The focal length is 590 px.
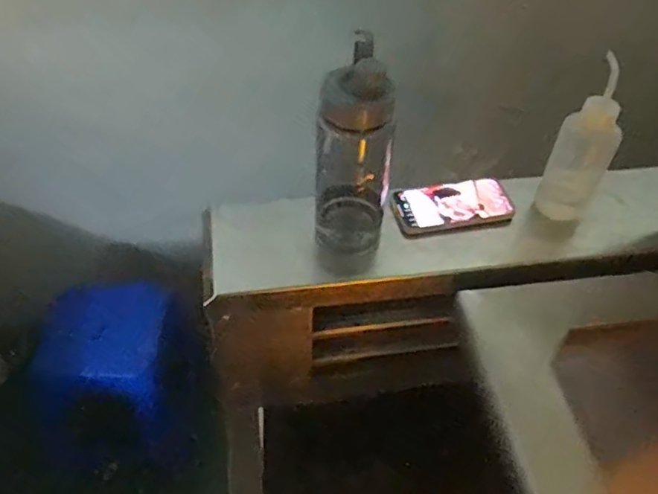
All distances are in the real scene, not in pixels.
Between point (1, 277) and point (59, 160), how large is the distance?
380 mm

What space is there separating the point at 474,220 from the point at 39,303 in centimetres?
143.5

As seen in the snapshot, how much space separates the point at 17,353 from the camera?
1.748 metres

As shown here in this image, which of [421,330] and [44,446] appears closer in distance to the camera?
[421,330]

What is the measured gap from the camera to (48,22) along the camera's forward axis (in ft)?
4.670

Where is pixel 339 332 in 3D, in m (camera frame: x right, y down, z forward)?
(0.015, 0.124, 0.851)

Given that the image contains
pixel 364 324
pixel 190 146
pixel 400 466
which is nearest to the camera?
pixel 364 324

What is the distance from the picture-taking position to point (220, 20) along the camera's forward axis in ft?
5.155

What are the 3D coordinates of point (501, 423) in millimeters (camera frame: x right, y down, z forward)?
(194, 199, 662)

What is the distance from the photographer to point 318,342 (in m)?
0.860

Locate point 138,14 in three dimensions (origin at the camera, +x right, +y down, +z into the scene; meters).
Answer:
(-0.484, -0.592, 1.496)

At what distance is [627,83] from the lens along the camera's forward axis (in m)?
1.090

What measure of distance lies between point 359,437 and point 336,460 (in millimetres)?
53

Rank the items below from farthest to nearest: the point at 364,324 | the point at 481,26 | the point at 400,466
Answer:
the point at 481,26 > the point at 400,466 > the point at 364,324

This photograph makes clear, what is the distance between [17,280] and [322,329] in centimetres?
124.3

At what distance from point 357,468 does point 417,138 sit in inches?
28.21

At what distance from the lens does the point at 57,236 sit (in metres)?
1.717

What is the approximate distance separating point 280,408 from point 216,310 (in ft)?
0.913

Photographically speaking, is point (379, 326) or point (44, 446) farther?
point (44, 446)

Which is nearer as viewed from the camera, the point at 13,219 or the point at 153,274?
the point at 13,219

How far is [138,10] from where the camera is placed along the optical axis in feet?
4.900

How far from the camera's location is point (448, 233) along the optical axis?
808mm

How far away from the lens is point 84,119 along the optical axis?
159.9 centimetres
